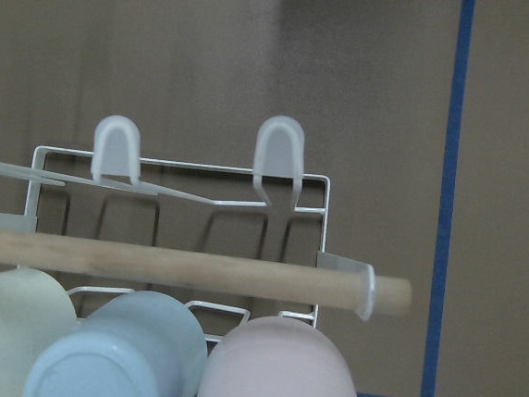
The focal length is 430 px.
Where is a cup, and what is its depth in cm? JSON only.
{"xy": [276, 386], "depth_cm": 14.2}
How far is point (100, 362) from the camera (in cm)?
17.4
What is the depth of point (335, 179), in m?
0.332
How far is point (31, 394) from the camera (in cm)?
17.4
